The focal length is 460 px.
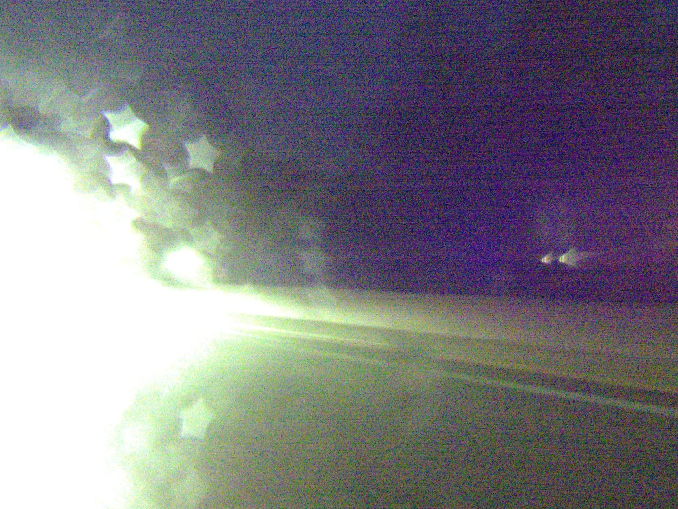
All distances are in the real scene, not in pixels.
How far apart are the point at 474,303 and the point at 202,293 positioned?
696 centimetres

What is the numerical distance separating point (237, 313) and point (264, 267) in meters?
2.47

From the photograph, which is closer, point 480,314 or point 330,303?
point 480,314

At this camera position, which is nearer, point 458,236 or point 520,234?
point 520,234

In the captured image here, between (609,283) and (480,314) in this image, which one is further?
(609,283)

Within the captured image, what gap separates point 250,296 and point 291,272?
1.41 metres

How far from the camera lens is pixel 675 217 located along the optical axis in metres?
32.4

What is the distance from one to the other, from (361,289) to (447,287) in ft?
4.96

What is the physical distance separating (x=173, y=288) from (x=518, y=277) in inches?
334

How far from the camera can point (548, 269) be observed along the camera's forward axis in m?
8.10

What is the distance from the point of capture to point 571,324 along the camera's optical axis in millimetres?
5811

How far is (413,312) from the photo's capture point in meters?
7.29

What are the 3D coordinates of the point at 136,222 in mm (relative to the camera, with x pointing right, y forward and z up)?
(-1733, 3960, 264)

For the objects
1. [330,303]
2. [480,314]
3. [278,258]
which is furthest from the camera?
[278,258]

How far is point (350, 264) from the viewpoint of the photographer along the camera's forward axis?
35.4 feet

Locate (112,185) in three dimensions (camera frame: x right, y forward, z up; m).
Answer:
(-1.98, 4.03, 0.58)

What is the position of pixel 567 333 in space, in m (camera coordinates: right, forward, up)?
(2.86, 5.81, -0.96)

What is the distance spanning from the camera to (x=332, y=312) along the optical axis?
837 cm

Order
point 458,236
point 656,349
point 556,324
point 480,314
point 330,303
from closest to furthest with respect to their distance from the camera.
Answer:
point 656,349, point 556,324, point 480,314, point 330,303, point 458,236

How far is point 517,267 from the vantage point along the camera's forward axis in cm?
833

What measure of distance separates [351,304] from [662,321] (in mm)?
4524

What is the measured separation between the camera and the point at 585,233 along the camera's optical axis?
112 feet

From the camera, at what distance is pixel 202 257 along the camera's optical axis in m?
15.4
